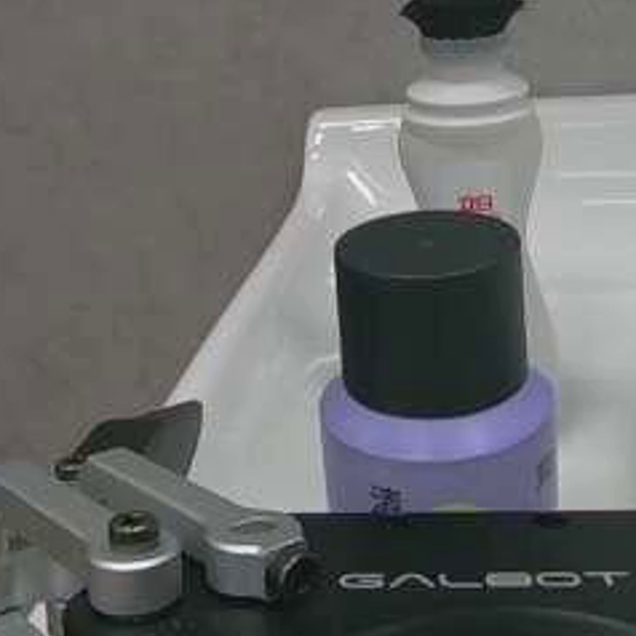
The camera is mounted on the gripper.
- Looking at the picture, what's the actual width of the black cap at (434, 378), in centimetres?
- 3 centimeters.
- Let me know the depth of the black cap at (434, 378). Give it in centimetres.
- 16 centimeters.
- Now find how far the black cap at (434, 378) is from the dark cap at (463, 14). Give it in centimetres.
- 15 centimeters.
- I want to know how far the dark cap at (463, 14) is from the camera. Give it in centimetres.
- 29 centimeters.
